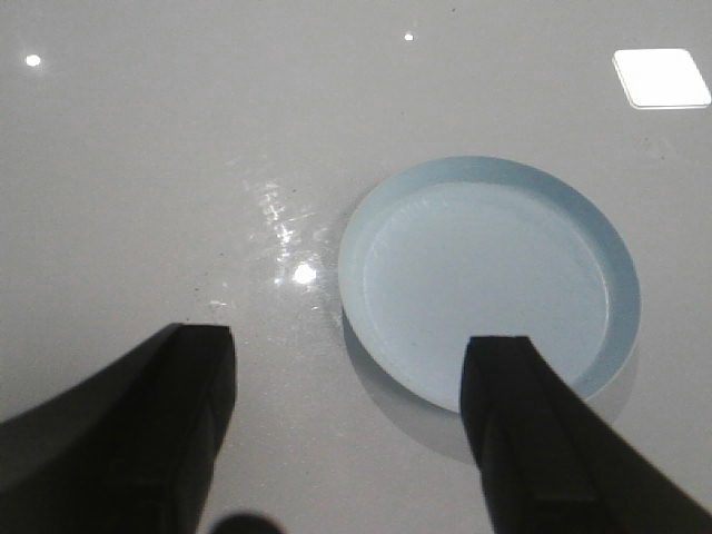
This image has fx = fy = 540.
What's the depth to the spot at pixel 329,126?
Roughly 43.5 cm.
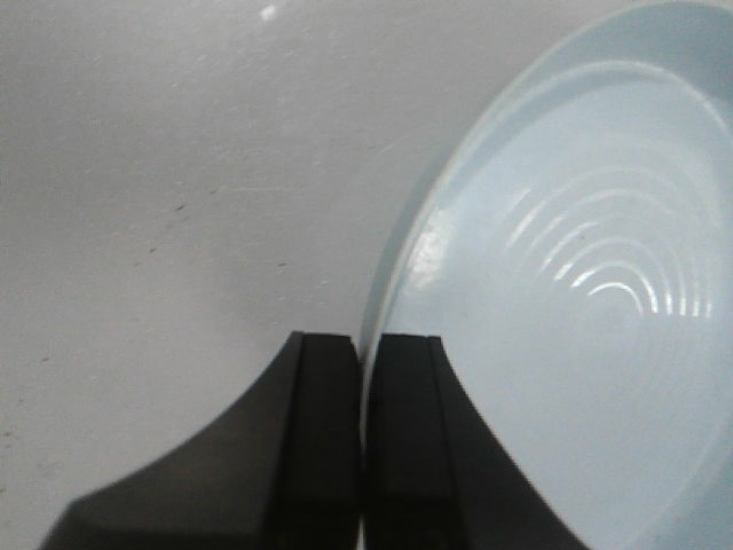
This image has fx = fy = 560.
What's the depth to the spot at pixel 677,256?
Roughly 17.1 cm.
